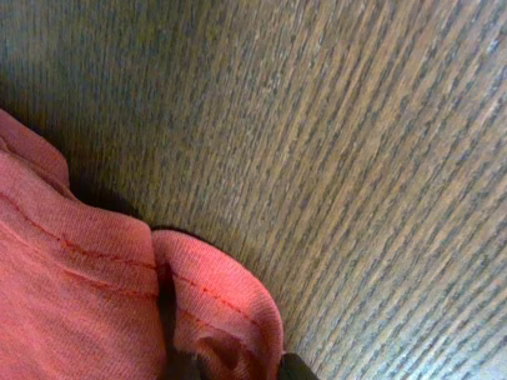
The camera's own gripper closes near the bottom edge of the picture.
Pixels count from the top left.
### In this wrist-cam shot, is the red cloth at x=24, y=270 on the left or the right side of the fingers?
left

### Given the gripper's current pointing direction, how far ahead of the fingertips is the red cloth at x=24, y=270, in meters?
0.014 meters

